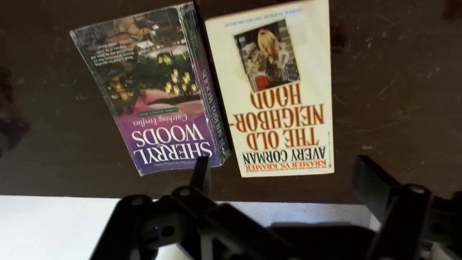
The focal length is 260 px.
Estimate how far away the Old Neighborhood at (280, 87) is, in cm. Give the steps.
Actual size ≈ 10.8 cm
Opposite edges: (220, 90), (331, 86)
Size in the image = sqrt((331 - 220)^2 + (90 - 86)^2) = 111 px
Depth = focal length * actual size / size in the image = 260 * 10.8 / 111 = 25.3 cm
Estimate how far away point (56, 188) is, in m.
0.437
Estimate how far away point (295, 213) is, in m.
0.371
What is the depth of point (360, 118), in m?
0.280
